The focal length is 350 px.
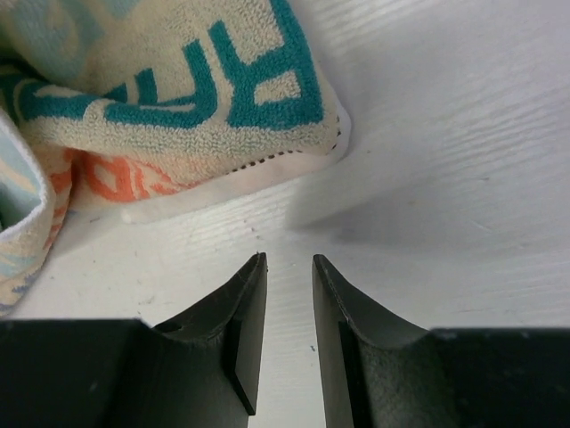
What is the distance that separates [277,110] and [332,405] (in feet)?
0.294

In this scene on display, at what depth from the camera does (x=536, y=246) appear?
0.137 m

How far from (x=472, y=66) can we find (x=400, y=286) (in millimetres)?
95

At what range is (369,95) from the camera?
130 mm

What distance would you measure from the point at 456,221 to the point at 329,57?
81 mm

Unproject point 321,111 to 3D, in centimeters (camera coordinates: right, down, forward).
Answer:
(1.0, -3.6, 11.8)

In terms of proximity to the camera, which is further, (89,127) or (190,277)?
(190,277)

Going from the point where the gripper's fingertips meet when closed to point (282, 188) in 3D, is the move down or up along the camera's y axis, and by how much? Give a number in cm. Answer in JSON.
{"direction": "up", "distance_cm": 3.2}

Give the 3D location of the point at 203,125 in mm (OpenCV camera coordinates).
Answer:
(-30, -32, 120)

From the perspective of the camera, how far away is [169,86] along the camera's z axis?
5.70 inches

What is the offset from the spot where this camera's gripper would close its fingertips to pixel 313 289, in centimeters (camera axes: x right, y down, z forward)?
(1.1, 1.4, 1.3)

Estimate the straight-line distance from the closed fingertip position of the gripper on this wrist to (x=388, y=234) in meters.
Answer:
0.045

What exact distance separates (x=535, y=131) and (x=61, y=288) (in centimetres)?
27.4

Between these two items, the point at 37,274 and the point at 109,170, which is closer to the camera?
the point at 109,170

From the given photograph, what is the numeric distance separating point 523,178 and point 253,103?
0.335 ft

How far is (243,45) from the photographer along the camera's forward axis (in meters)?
0.126

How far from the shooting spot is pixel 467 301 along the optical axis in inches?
6.13

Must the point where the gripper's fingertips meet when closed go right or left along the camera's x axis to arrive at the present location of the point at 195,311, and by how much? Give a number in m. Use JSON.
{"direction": "left", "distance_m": 0.022}

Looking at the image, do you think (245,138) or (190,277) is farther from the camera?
(190,277)

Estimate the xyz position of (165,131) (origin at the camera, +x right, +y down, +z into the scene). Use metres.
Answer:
(-0.044, -0.030, 0.121)

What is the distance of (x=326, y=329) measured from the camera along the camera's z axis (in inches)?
3.73

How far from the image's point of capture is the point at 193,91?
0.139 metres

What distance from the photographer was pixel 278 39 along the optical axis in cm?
12.1

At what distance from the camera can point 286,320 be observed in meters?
0.190

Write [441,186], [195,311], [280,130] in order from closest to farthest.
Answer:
1. [195,311]
2. [280,130]
3. [441,186]

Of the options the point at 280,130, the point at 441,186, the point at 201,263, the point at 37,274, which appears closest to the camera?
the point at 280,130

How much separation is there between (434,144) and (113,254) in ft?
0.591
